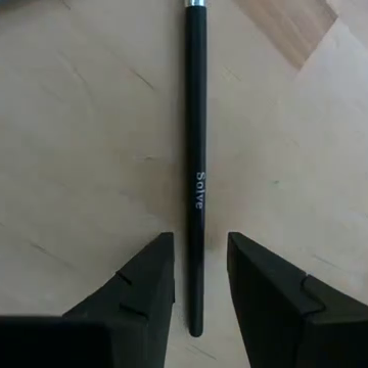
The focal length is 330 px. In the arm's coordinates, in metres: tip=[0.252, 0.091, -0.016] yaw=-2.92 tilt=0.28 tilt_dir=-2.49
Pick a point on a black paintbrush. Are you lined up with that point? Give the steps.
Black paintbrush: pixel (193, 153)
Where the gripper would land: (202, 245)
Offset right in the image ~ -0.003 m
Offset up in the image ~ 0.031 m
Image right, in the arm's axes = (cos(yaw), sin(yaw)) = (cos(-2.92), sin(-2.92)) = (-0.976, -0.220)
Image up, in the arm's axes = (-sin(yaw), cos(yaw)) = (0.220, -0.976)
Move = offset right * image right + offset up * image up = -0.003 * (-0.976, -0.220) + 0.031 * (0.220, -0.976) = (0.010, -0.030) m
Goal = tip + move = (0.252, 0.091) + (0.010, -0.030) = (0.262, 0.061) m
Distance to move = sqrt(0.010**2 + (-0.030)**2) = 0.032 m
Lined up (within 0.02 m)? 0.032 >= 0.02, so no
